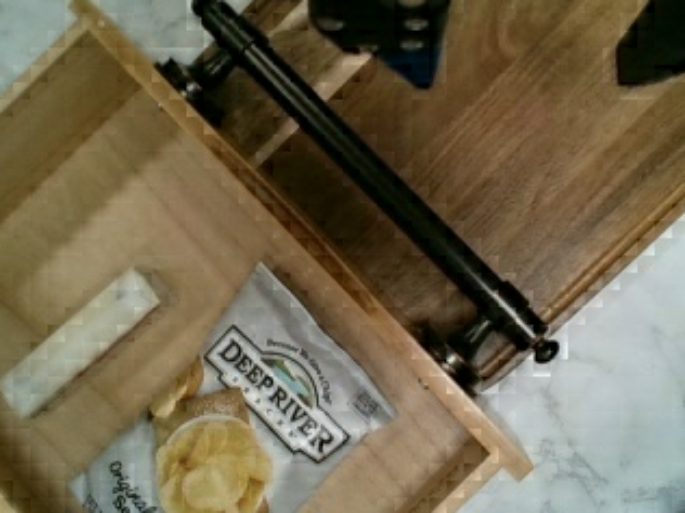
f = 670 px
If you measured straight from the small pale block at 79,343 to the point at 430,319 with a ruler, what would you get, in centimeters?
22.3 centimetres.
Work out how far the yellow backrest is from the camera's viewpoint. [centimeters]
Not in view.
